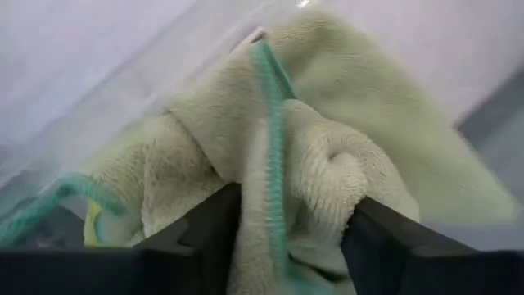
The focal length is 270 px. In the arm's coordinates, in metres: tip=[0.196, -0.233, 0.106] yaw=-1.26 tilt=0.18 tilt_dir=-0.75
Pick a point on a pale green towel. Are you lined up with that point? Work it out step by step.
Pale green towel: at (322, 184)
Going straight down, the gripper lands at: (288, 196)
Gap right in the image ~ 0.004 m
Gap up in the image ~ 0.016 m
Image right, in the arm's axes = (cos(yaw), sin(yaw)) = (cos(-1.26), sin(-1.26)) = (0.306, -0.952)
Image up, in the arm's axes = (-sin(yaw), cos(yaw)) = (0.952, 0.306)
Move = gap right * image right + gap up * image up = 0.004 * (0.306, -0.952) + 0.016 * (0.952, 0.306) = (0.016, 0.001) m
New position = tip + move = (0.196, -0.233) + (0.016, 0.001) = (0.212, -0.232) m
Length of the move = sqrt(0.016**2 + 0.001**2) = 0.016 m
Lined up (within 0.02 m)? 0.016 < 0.02, so yes
